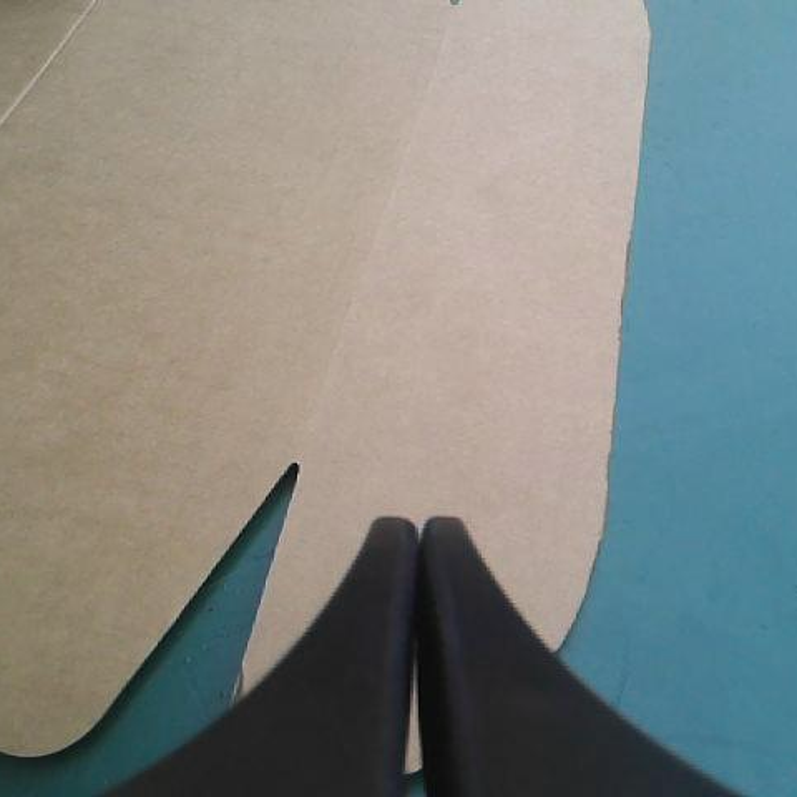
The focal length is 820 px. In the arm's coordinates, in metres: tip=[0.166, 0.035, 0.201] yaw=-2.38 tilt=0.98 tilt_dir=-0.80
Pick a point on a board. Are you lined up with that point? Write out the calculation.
Board: pixel (130, 332)
Going straight down, the gripper lands at: (408, 742)
Gap right in the image ≈ -0.101 m
Gap up in the image ≈ 0.131 m
Image right, in the arm's axes = (cos(yaw), sin(yaw)) = (cos(-2.38), sin(-2.38)) = (-0.724, -0.690)
Image up, in the arm's axes = (-sin(yaw), cos(yaw)) = (0.690, -0.724)
Move = gap right × image right + gap up × image up = -0.101 × (-0.724, -0.690) + 0.131 × (0.690, -0.724) = (0.164, -0.025) m
New position = tip + move = (0.166, 0.035) + (0.164, -0.025) = (0.330, 0.010) m
Distance to move = √(0.164² + (-0.025)²) = 0.166 m
Lined up (within 0.02 m)? 0.166 ≥ 0.02, so no
